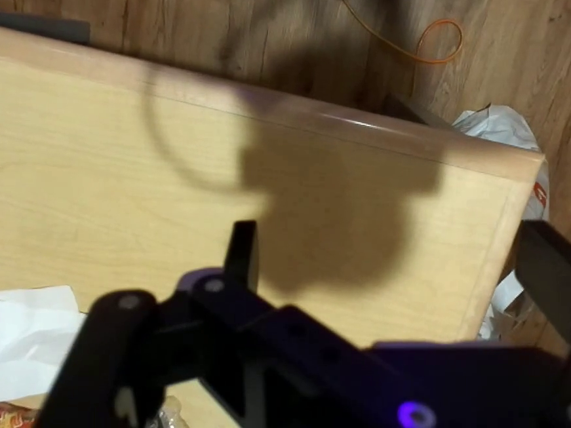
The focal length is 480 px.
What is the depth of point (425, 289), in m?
0.46
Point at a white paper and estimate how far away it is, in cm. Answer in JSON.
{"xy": [14, 327], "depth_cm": 51.5}
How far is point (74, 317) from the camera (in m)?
0.51
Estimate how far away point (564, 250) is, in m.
0.14
